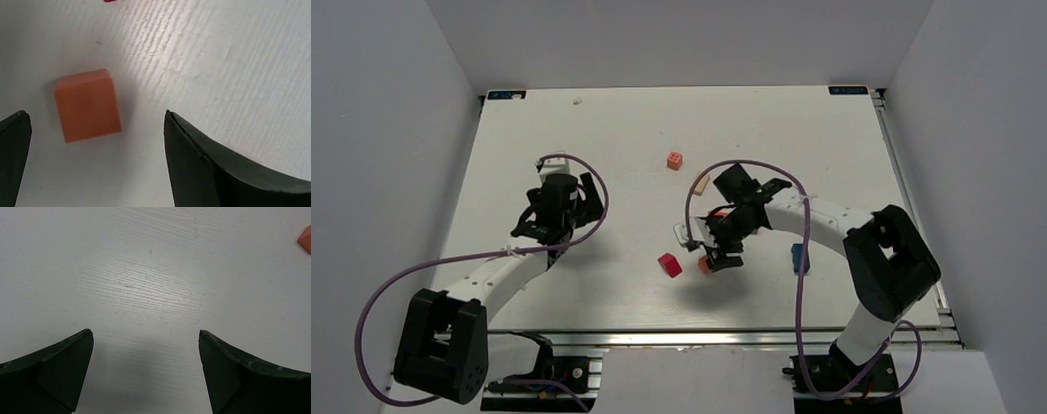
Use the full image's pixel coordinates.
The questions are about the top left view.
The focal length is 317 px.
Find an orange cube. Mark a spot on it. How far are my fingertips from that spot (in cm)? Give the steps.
Where the fingertips would meet: pixel (96, 119), depth ≈ 14.9 cm
Orange cube: pixel (88, 104), depth ≈ 15.8 cm
Ahead = object depth − fingertip depth = 15.8 − 14.9 = 0.9 cm
Right of the fingertips ≈ -0.4 cm
Down from the fingertips ≈ -0.6 cm
Distance = √(ahead² + right² + down²) = √(0.9² + (-0.4)² + (-0.6)²) = 1.2 cm
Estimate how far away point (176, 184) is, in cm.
12.2
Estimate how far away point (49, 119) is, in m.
0.187
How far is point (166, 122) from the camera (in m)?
0.145
